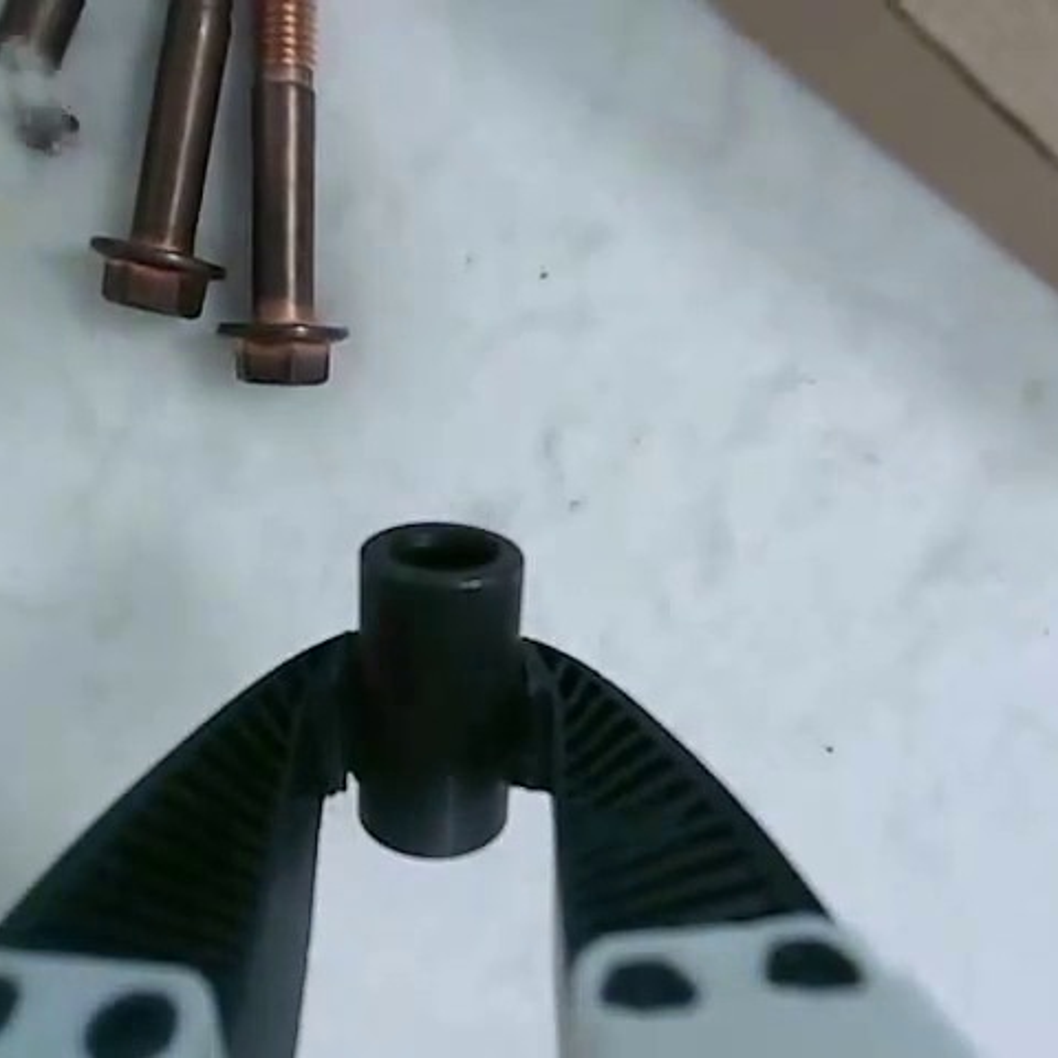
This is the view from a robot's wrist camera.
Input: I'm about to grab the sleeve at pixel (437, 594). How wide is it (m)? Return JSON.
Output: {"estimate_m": 0.022}
